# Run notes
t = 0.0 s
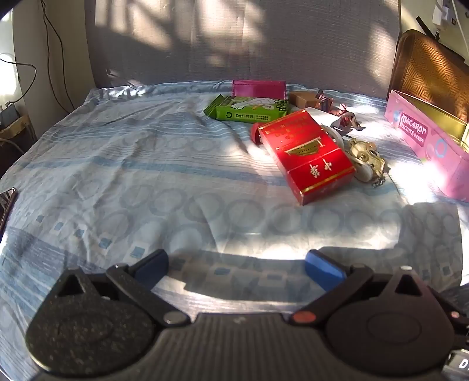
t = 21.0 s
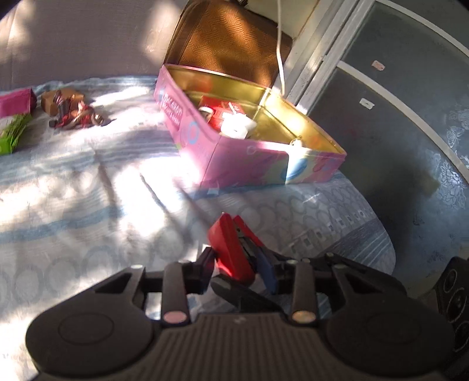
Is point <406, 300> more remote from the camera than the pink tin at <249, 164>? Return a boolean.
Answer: false
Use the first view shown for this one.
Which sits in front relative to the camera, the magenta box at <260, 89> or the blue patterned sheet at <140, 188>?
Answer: the blue patterned sheet
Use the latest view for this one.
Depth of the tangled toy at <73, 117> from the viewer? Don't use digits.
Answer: twenty-one centimetres
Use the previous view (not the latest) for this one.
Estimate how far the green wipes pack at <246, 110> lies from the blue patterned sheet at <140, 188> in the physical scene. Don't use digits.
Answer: nineteen centimetres
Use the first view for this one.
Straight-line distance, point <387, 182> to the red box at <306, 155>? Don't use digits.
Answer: eleven centimetres
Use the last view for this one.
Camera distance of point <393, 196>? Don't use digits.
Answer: forty-six centimetres
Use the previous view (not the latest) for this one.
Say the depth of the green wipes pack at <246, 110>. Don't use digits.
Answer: twenty-nine centimetres
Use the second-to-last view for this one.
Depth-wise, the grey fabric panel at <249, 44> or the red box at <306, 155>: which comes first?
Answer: the red box
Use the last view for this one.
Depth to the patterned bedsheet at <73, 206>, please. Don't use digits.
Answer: sixteen centimetres
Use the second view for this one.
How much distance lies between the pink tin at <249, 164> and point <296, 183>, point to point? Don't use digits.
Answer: thirteen centimetres
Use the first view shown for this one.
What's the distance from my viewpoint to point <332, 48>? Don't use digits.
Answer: thirty-six centimetres
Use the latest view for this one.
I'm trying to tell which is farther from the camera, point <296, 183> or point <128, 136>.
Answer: point <296, 183>
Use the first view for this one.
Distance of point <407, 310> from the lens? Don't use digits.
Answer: five centimetres
